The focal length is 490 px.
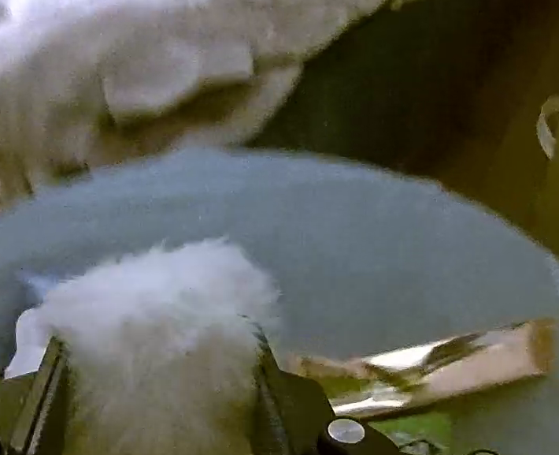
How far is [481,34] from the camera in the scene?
34.27 inches

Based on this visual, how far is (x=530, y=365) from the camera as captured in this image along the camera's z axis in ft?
0.581

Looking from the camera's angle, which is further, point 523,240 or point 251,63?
point 251,63

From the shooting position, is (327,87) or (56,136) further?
(327,87)

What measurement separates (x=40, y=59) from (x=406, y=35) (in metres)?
0.513

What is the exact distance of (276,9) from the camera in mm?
563

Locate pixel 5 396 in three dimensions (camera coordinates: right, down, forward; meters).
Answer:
(-0.052, 0.034, 0.081)

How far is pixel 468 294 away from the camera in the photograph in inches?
8.29

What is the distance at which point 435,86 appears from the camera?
2.451ft

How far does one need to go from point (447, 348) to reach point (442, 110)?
678 mm

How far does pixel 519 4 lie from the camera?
1.207 m

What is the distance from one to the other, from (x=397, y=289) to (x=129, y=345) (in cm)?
14.9

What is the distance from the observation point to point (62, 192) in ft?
1.004

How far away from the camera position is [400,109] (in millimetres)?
666

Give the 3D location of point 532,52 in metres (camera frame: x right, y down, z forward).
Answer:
(0.688, -0.433, 1.097)

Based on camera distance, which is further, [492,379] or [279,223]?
[279,223]

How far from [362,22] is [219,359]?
2.072ft

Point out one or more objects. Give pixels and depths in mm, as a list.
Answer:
- flat shiny wrapper [447,368]: 181 mm
